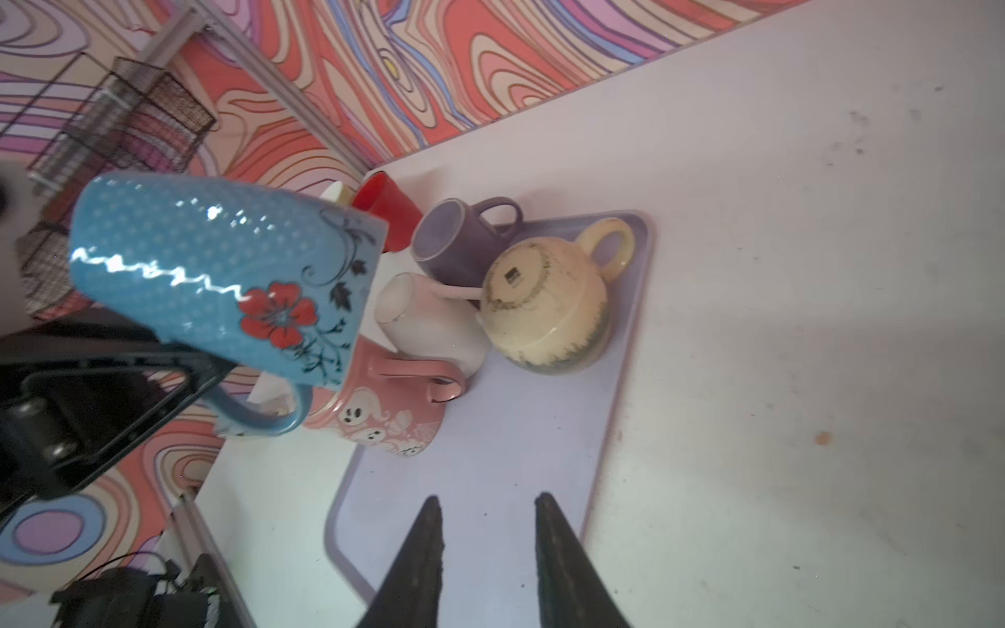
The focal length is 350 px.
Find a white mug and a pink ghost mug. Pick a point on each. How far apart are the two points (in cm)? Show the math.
White mug: pixel (424, 315), depth: about 30.8 cm
Pink ghost mug: pixel (385, 411), depth: about 30.5 cm
Difference in the image plane: about 8.4 cm
Depth difference = 30.8 - 30.5 = 0.3 cm
Straight-line distance = sqrt(difference in the image plane^2 + depth difference^2) = sqrt(8.4^2 + 0.3^2) = 8.4 cm
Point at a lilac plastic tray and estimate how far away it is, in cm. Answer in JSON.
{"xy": [518, 443], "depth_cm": 29.7}
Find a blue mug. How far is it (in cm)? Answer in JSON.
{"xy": [242, 267], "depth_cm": 13.3}
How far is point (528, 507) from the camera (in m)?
0.27
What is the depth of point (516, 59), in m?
0.52
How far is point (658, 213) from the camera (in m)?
0.32
